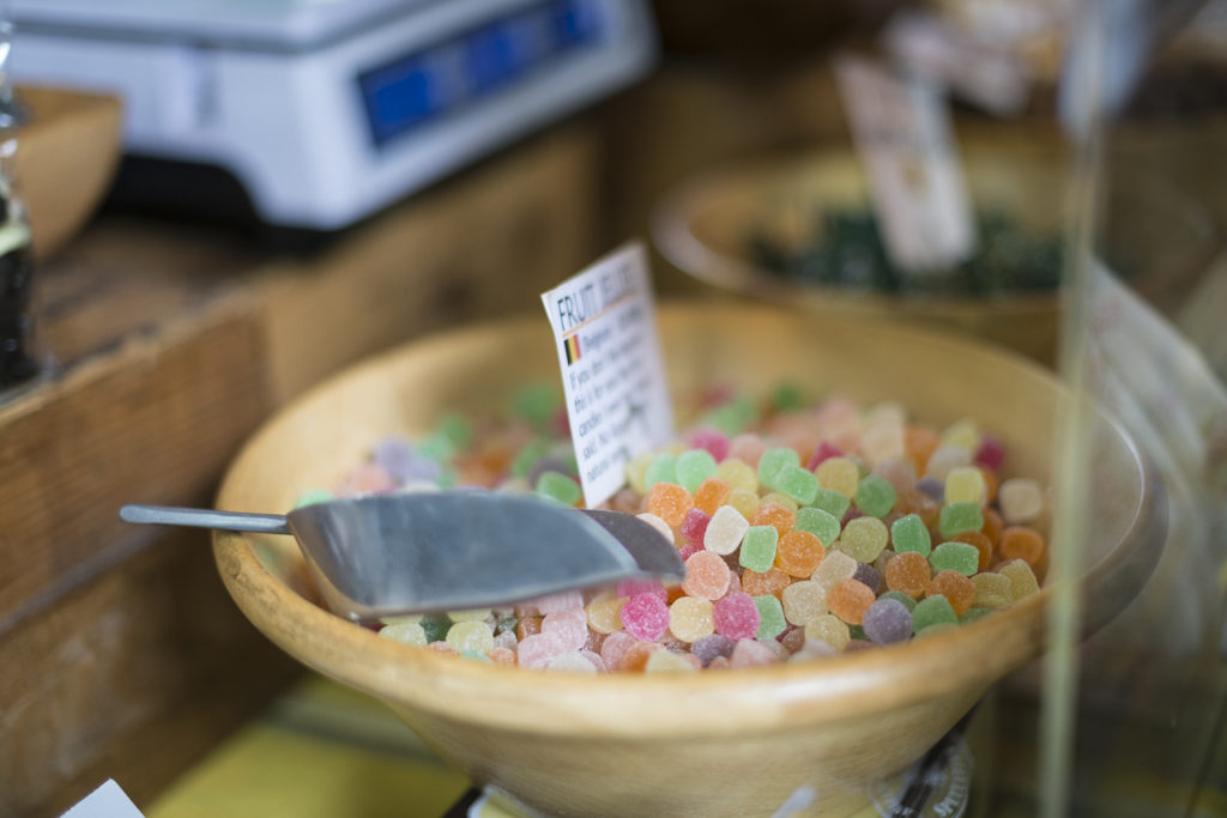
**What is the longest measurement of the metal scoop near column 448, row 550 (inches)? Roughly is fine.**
Roughly 8 in.

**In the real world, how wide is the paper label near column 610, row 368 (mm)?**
Roughly 44 mm.

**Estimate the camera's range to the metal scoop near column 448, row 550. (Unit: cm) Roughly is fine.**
Roughly 64 cm.

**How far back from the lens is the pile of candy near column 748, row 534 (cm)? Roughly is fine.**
Roughly 68 cm.

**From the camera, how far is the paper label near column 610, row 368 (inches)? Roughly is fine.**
Roughly 29 in.

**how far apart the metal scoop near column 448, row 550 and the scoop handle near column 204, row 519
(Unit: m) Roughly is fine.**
Roughly 0.11 m.

